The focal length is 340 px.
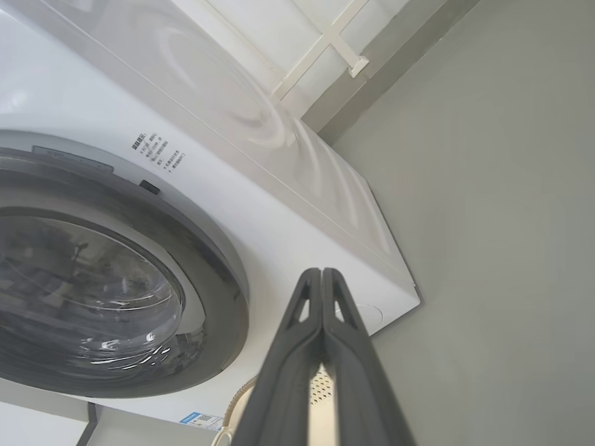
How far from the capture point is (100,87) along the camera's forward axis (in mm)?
332

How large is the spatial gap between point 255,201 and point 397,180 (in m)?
0.541

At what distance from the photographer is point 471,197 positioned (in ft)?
2.118

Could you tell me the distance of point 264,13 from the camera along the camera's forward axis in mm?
1171

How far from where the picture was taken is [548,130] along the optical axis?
59.1 cm

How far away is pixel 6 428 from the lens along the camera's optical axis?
4.821 ft

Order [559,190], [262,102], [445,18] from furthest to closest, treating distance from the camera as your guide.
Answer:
[445,18], [262,102], [559,190]

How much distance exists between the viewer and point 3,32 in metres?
0.300

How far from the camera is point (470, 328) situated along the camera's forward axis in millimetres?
502

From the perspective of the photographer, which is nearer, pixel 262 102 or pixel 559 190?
pixel 559 190

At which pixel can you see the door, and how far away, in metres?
(217, 299), 0.459 metres

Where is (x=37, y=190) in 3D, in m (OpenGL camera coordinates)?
(-0.270, 0.033, -0.361)

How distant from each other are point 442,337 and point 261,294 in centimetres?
30.2

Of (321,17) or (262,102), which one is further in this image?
(321,17)

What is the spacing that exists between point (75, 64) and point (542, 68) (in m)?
0.810

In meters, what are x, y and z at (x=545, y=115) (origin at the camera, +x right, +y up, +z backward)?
(0.459, 0.200, -0.615)

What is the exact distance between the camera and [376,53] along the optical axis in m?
1.198

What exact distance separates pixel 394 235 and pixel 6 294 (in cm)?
70.4
